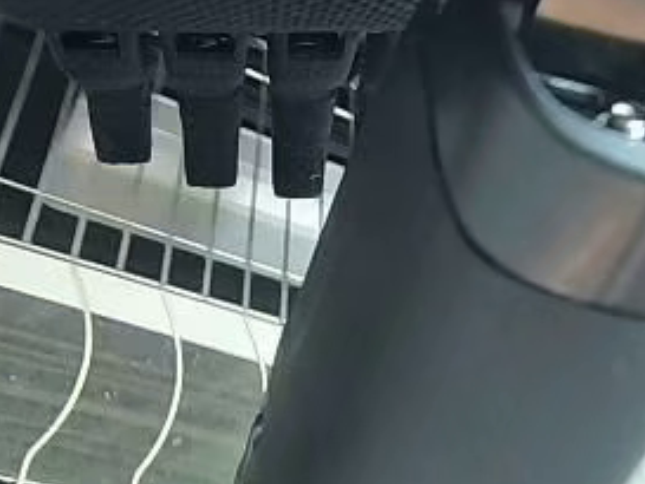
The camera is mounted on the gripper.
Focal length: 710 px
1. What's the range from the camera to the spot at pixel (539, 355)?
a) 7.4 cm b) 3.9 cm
a
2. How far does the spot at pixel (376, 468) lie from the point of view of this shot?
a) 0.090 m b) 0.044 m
a
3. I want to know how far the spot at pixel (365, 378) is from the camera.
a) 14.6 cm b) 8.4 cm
b
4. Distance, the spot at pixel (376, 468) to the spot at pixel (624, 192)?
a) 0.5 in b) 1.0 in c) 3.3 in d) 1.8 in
d
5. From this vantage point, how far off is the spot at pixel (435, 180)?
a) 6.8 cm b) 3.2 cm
a
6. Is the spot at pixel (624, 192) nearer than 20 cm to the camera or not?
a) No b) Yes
b
